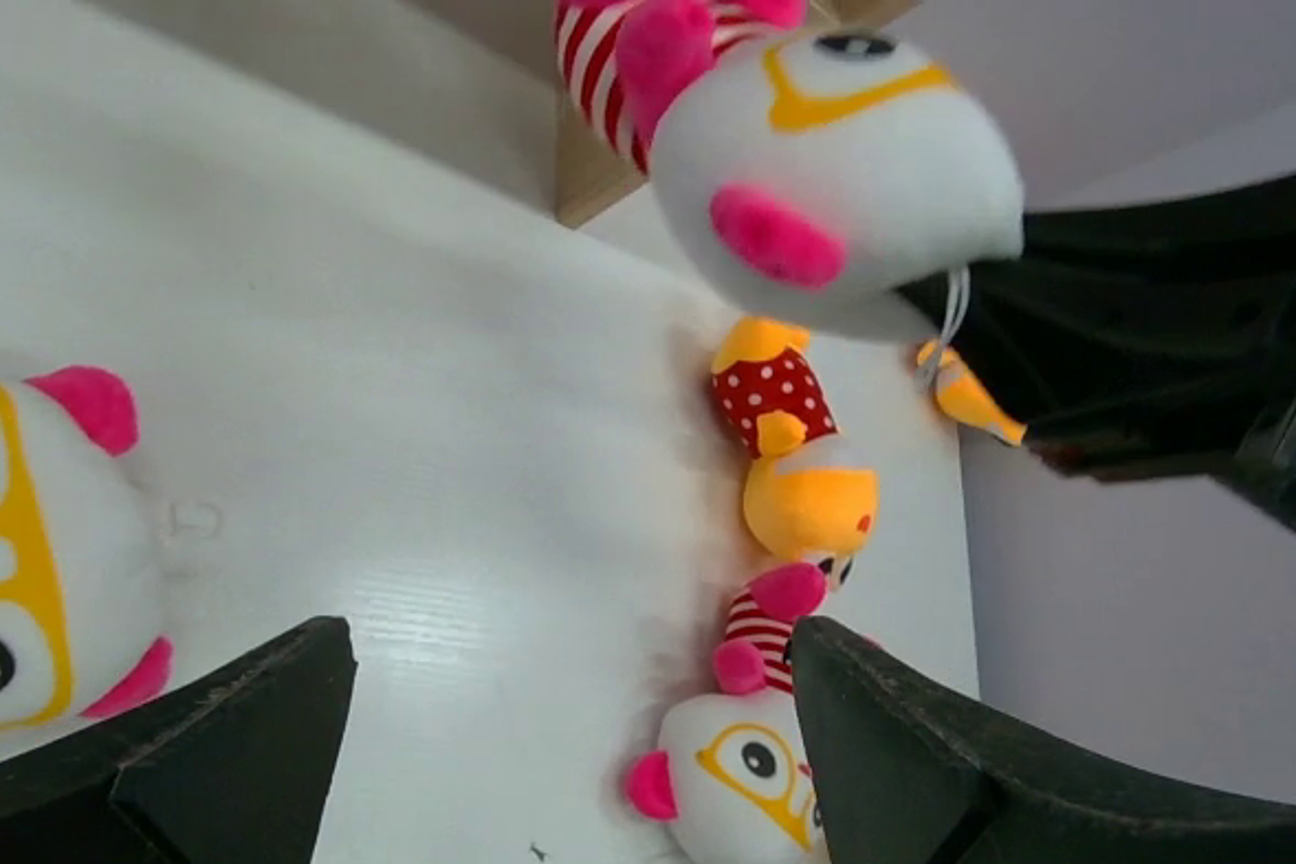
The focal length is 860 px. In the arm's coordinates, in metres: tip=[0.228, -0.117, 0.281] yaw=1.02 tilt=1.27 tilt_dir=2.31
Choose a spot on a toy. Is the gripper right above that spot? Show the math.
Toy: pixel (29, 605)
Going straight down, the gripper lands at: (147, 719)
Offset right in the picture ≈ -0.058 m
Offset up in the picture ≈ 0.027 m
Picture right, in the arm's axes = (cos(yaw), sin(yaw)) = (cos(1.02), sin(1.02)) = (0.523, 0.852)
Picture up, in the arm's axes = (-sin(yaw), cos(yaw)) = (-0.852, 0.523)
Move = offset right × picture right + offset up × picture up = -0.058 × (0.523, 0.852) + 0.027 × (-0.852, 0.523) = (-0.053, -0.035) m
New position = tip + move = (0.228, -0.117) + (-0.053, -0.035) = (0.175, -0.152) m
Length of the move = √((-0.053)² + (-0.035)²) = 0.064 m
Lined up (within 0.02 m)? 0.064 ≥ 0.02, so no
